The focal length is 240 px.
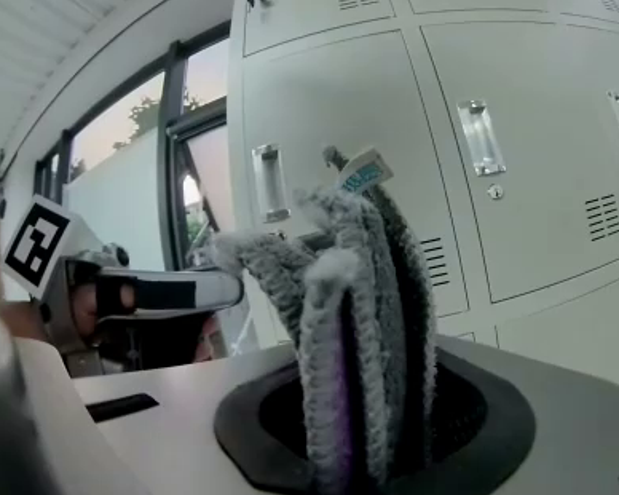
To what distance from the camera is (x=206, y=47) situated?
1.301 m

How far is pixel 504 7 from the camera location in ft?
0.615

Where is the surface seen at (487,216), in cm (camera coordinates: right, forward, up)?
(21.6, 24.1, 3.4)

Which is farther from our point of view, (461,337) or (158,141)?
(158,141)

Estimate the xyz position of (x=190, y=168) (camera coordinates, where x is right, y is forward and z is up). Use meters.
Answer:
(-0.703, 1.349, 0.431)

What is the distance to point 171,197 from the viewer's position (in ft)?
4.235

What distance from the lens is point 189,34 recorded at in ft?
4.133

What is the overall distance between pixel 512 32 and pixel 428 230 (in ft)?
1.161

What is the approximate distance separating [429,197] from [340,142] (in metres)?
0.137

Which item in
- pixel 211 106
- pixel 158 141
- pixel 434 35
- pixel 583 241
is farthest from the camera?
pixel 158 141

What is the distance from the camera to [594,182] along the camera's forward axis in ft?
0.576

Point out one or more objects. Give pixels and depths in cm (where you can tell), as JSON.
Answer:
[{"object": "lockers", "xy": [496, 125], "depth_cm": 22.4}, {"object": "cloth", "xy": [346, 285]}]

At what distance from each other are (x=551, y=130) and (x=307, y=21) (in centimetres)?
42.0

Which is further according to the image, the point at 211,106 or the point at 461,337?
the point at 211,106

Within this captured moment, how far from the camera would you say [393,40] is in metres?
0.260

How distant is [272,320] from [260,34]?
460 millimetres

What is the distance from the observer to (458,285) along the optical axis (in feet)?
0.852

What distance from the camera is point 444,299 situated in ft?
0.875
